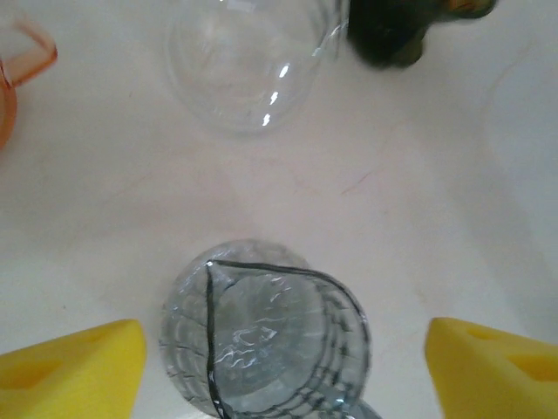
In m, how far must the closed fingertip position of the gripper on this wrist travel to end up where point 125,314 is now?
0.16

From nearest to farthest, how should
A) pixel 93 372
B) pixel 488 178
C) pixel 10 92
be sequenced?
pixel 93 372 < pixel 10 92 < pixel 488 178

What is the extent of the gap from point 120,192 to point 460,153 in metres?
0.30

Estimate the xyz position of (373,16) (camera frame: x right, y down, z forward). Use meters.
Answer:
(0.078, -0.160, 0.283)

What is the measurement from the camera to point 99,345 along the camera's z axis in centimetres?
7.6

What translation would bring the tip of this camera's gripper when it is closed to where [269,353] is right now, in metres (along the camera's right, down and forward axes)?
(-0.008, 0.065, 0.141)

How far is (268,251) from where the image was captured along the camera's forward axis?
0.817 feet

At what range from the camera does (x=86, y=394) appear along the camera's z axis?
0.07 meters

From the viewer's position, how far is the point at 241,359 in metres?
0.23

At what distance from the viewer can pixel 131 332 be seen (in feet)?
0.29

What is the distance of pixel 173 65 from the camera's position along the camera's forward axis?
0.24 m

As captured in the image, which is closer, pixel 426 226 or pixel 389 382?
pixel 389 382

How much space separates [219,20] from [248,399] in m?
0.27

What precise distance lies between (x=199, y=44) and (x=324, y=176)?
0.448ft

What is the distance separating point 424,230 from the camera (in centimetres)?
30.2

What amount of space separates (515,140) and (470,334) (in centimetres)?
36.4

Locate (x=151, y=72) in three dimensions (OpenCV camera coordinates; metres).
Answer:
(-0.089, -0.095, 0.237)

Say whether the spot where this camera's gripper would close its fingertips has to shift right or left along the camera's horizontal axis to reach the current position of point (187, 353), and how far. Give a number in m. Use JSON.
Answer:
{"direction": "left", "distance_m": 0.061}

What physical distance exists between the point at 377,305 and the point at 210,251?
0.461 ft

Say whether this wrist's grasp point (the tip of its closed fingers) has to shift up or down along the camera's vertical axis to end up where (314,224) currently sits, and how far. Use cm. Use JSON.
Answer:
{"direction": "up", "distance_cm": 2.3}

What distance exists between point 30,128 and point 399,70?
296 millimetres

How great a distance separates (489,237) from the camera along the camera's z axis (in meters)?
0.33

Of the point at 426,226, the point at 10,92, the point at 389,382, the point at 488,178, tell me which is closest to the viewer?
the point at 10,92

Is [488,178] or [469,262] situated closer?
[469,262]

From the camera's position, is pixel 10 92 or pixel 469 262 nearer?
pixel 10 92

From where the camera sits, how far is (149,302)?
0.22m

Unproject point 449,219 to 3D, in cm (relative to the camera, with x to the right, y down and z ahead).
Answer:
(15.6, 1.0, 31.4)
